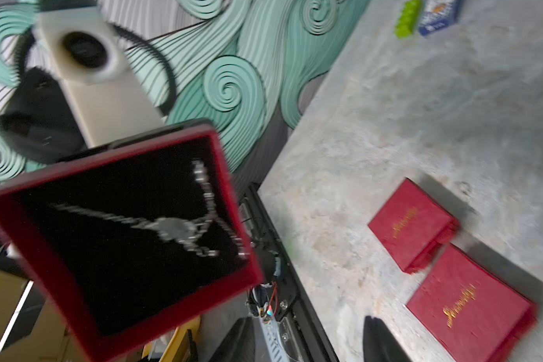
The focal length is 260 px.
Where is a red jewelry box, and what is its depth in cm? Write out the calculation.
Location: (472, 312)
Endpoints: (445, 348), (496, 278)
Size in pixels = sqrt((496 - 445)^2 + (348 - 278)^2) = 87 px
Real size ≈ 8.0 cm
Distance from the camera = focal length * real size / size in pixels = 260 * 8.0 / 87 = 23.9 cm
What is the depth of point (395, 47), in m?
0.528
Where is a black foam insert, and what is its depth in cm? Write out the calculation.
Location: (136, 272)
Endpoints: (111, 163), (157, 312)
Size in pixels = sqrt((157 - 111)^2 + (312 - 163)^2) = 156 px
Real size ≈ 7.1 cm
Distance from the camera = focal length * real size / size in pixels = 260 * 7.1 / 156 = 11.8 cm
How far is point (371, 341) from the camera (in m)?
0.086
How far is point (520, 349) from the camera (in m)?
0.245
